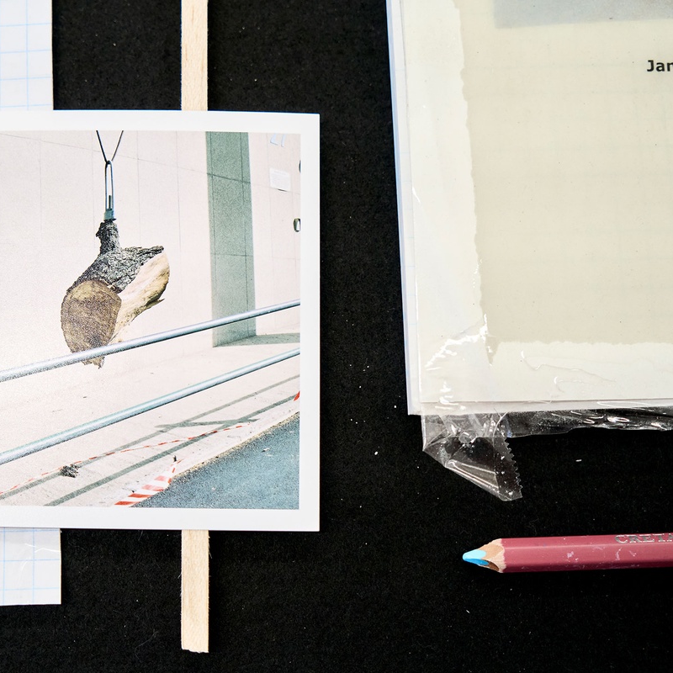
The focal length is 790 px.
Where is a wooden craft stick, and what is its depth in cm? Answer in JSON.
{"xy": [196, 590], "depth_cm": 18.0}
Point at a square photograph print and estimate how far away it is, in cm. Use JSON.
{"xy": [113, 321], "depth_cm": 18.4}
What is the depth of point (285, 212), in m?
0.186
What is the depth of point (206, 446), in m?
0.183
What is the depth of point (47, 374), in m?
0.183
